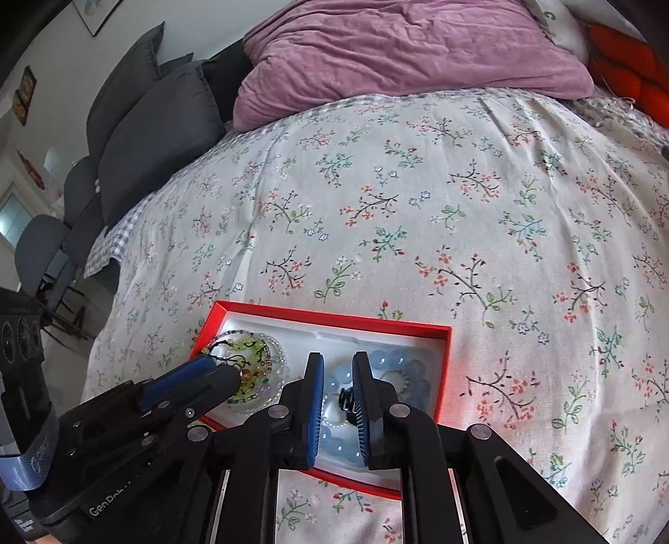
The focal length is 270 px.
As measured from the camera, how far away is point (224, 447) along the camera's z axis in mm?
60

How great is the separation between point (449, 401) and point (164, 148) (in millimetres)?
872

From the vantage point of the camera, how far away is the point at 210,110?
0.62m

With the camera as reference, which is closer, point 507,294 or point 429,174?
point 507,294

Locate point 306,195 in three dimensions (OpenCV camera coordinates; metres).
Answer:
(-0.033, -0.089, 0.297)

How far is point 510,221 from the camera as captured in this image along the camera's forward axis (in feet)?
0.64

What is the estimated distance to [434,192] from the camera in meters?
0.24

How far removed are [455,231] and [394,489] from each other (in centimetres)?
19.8

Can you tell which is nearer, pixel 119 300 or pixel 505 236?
pixel 505 236

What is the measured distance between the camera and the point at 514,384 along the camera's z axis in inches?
5.27

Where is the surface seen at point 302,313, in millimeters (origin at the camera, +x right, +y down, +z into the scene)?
(-20, 27, 167)

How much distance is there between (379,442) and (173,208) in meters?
0.54

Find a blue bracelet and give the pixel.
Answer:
(394, 362)

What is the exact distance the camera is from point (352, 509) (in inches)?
4.75

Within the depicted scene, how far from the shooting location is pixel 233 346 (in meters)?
0.19

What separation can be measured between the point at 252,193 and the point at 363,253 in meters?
0.19

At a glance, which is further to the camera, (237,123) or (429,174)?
(237,123)

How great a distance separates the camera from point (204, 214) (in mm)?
373
